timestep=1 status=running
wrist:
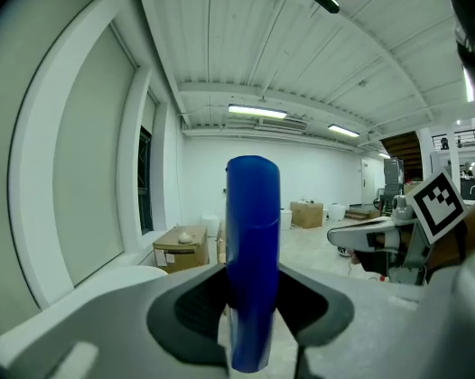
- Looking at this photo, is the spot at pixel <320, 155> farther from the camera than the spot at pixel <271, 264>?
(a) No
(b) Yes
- b
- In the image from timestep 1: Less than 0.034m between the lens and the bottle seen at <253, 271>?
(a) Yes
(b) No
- b
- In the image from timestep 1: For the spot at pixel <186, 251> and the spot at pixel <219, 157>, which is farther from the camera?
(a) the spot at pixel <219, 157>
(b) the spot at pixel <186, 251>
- a
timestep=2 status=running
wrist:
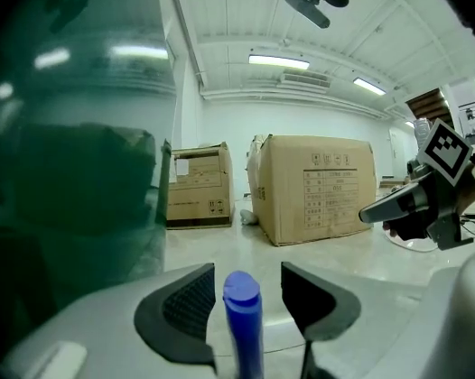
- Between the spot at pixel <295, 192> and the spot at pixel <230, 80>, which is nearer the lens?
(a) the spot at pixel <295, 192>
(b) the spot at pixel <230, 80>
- a
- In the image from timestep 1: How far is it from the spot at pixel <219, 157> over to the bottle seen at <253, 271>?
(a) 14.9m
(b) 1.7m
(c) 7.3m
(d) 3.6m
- d
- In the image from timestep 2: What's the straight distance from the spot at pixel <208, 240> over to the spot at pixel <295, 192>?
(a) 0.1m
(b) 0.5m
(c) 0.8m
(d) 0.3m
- b
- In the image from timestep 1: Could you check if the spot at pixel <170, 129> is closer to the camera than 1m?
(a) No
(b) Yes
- a
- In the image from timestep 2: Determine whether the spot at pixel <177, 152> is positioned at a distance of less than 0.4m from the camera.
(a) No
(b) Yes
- a
